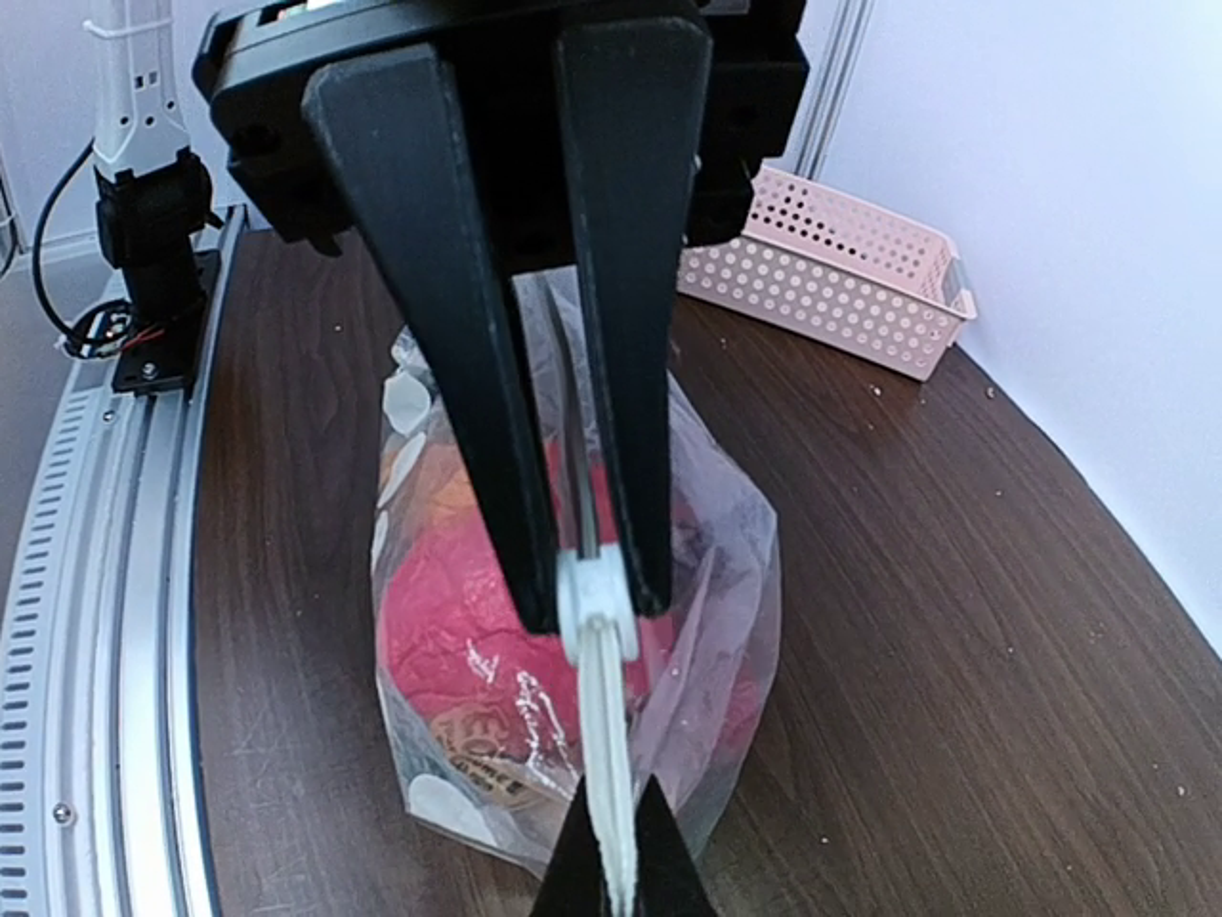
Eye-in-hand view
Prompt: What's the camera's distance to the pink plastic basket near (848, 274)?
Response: Close to 50.5 centimetres.

